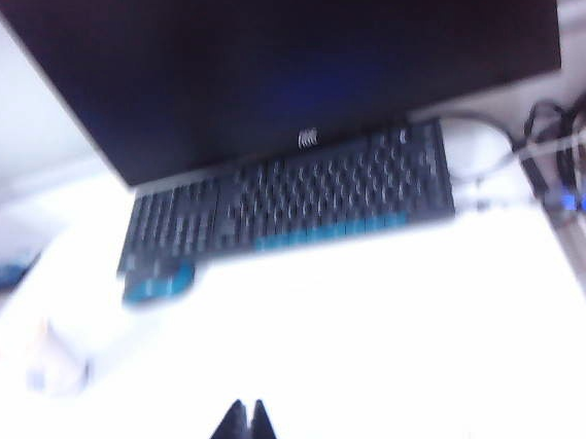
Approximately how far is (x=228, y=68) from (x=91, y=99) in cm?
17.8

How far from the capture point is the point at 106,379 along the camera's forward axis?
0.507 meters

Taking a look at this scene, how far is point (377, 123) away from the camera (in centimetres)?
55.1

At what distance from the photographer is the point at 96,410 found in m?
0.478

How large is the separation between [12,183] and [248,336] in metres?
0.563

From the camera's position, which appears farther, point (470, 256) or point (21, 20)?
point (21, 20)

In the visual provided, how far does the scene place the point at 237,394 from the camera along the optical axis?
0.429 meters

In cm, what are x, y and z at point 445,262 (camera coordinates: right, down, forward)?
(14.9, 4.2, 45.7)

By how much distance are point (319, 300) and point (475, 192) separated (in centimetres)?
20.7

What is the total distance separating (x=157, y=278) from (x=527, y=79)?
467 millimetres

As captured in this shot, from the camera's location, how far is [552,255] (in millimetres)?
418

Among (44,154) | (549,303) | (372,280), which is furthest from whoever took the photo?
(44,154)

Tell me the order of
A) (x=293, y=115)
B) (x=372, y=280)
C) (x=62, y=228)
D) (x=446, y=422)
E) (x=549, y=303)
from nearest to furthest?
(x=446, y=422) < (x=549, y=303) < (x=372, y=280) < (x=293, y=115) < (x=62, y=228)

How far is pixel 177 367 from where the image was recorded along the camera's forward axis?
483 mm

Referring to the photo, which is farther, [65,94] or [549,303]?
[65,94]

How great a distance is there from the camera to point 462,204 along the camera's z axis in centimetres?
50.6

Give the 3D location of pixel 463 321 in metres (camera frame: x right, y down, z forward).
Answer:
(0.146, 0.087, 0.401)

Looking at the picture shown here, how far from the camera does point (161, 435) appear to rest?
0.426m

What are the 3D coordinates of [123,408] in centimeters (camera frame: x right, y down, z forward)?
(-16.9, 18.9, 46.8)

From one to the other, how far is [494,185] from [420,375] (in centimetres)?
24.1

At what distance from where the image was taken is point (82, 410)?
48.5cm

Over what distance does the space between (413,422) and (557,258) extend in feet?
0.640

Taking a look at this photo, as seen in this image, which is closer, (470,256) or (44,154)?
(470,256)
